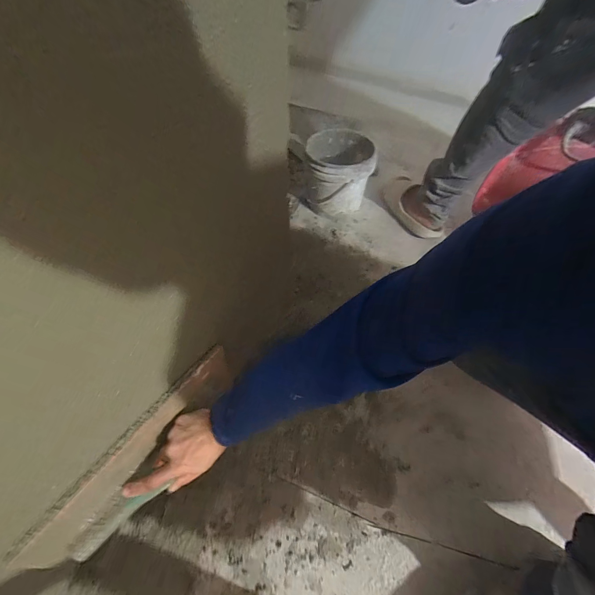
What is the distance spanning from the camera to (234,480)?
0.535 metres

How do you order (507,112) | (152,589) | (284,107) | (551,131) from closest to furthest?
1. (152,589)
2. (507,112)
3. (551,131)
4. (284,107)

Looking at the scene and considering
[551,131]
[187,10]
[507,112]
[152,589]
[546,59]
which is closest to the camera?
[187,10]

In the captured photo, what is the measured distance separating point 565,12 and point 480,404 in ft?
2.212

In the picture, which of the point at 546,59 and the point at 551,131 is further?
the point at 551,131

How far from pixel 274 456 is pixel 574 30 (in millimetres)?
861

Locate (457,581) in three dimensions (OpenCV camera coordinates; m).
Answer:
(0.246, 0.436, 0.461)

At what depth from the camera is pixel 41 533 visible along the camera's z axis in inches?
13.52

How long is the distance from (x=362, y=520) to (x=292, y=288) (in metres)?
0.495

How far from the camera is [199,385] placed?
0.484m

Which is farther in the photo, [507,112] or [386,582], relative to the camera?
[507,112]

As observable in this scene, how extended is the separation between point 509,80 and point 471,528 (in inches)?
31.44

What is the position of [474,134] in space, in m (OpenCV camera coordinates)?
(0.376, -0.346, 0.637)

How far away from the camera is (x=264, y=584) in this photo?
18.01 inches

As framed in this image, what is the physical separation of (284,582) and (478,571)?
0.994 feet

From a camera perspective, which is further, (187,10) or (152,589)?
(152,589)

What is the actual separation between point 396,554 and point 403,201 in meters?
0.809

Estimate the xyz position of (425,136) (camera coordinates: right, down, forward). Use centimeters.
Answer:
(46.5, -58.3, 108.7)

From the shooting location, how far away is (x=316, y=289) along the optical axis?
2.587ft

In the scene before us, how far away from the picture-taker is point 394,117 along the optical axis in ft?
4.138

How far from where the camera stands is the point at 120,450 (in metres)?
0.397

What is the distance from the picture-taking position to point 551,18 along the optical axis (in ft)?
1.557

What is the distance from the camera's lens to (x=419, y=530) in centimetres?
50.0
